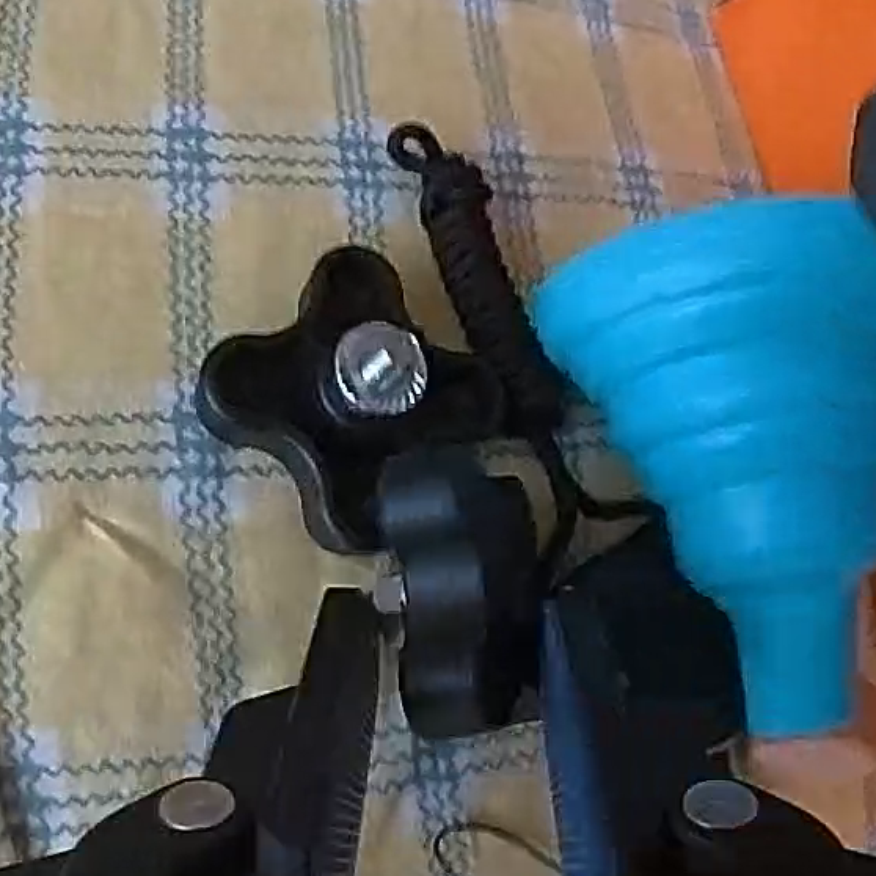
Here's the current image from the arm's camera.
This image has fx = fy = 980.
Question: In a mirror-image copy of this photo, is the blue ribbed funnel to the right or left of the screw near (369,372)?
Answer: Left

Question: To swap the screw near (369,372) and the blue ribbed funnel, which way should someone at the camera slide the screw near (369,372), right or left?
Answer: Right

